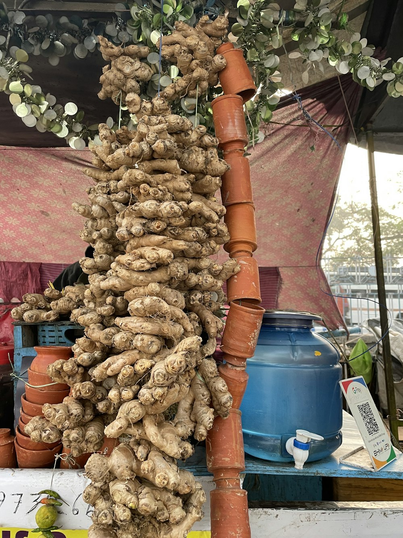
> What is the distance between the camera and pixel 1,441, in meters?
Measured from the camera, pixel 1,441 is 1.273 meters away.
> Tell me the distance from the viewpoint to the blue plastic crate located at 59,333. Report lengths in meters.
The range from the camera to the blue plastic crate located at 59,333 is 1.370 meters.
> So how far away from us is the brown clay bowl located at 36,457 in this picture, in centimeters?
The distance from the camera to the brown clay bowl located at 36,457 is 120.8 centimeters.
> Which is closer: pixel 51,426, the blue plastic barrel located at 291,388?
From the camera's viewpoint, the closer of pixel 51,426 and the blue plastic barrel located at 291,388 is pixel 51,426.
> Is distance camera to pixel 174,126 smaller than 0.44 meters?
Nope.
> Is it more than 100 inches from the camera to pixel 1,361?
Nope.
